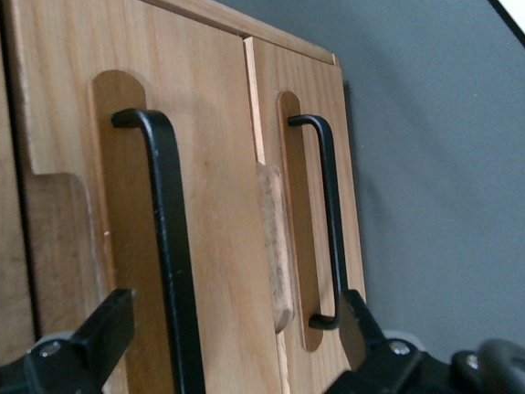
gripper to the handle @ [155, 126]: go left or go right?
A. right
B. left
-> B. left
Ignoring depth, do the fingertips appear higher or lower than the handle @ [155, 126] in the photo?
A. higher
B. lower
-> B. lower
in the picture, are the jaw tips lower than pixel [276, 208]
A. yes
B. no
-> A. yes
